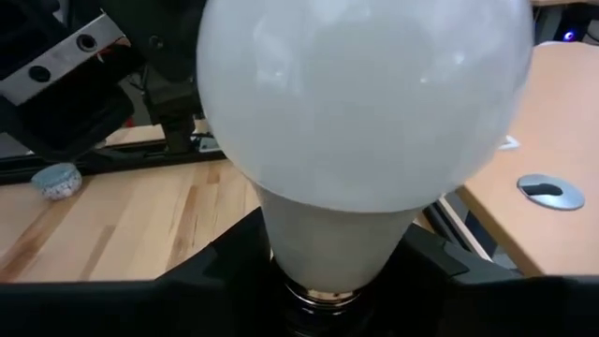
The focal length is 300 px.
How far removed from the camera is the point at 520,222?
0.37 m

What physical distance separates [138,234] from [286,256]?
1.337ft

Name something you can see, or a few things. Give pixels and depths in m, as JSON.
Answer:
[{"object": "white frosted lightbulb", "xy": [360, 103], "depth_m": 0.045}]

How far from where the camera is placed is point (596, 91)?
651 millimetres

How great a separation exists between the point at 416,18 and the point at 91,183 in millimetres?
610

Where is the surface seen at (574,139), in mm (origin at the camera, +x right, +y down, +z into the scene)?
(465, -46, 506)

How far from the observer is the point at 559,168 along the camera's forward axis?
444 millimetres

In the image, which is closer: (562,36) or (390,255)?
(390,255)

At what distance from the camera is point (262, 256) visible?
0.08 metres

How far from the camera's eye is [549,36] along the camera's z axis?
201.2 centimetres

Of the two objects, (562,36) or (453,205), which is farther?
(562,36)

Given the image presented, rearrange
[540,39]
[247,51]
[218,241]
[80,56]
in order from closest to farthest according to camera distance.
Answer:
[247,51], [218,241], [80,56], [540,39]

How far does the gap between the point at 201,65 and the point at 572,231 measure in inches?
17.93

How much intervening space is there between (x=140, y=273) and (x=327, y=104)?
388mm

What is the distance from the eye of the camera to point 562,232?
0.35m

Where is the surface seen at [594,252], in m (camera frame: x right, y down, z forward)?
(0.319, 0.093, 0.324)

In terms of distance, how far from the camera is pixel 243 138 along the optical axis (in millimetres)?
53

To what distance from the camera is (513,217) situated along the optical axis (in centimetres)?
37.2
